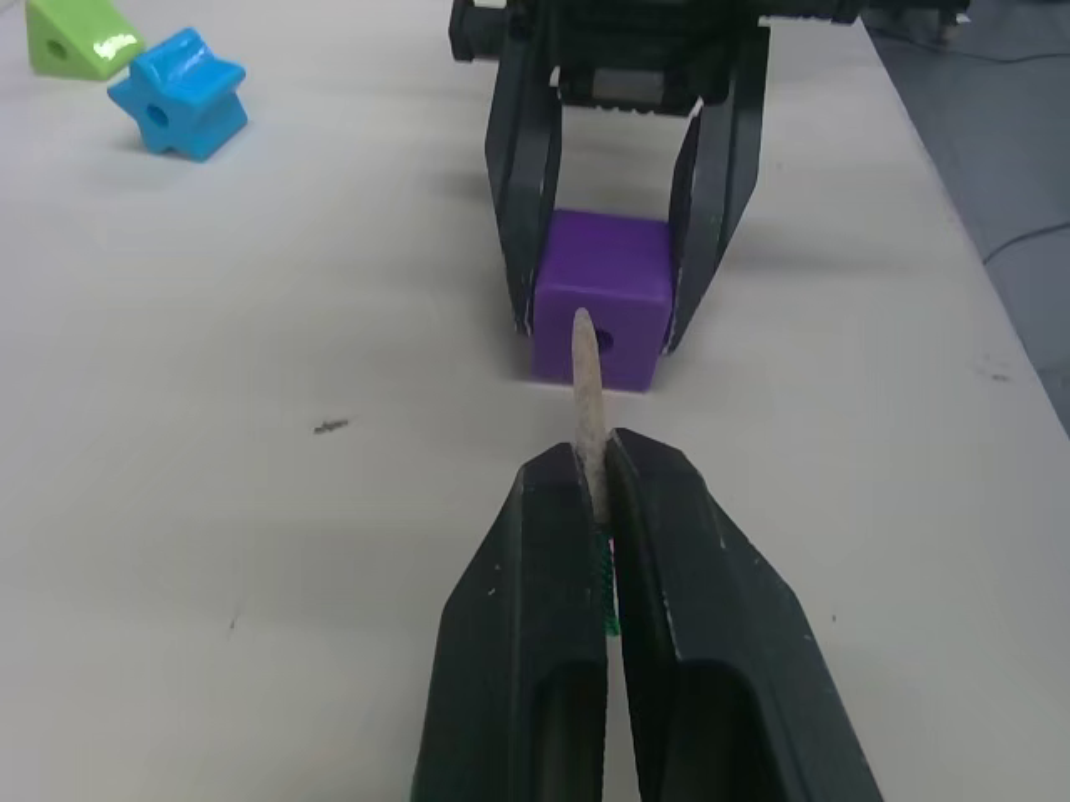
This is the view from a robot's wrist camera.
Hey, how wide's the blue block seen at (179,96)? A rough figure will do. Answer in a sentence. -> My estimate is 36 millimeters.
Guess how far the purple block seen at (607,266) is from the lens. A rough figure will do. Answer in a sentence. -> It's roughly 142 millimeters from the lens.
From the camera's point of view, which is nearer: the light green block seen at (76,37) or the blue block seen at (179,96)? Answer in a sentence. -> The blue block is the nearer one.
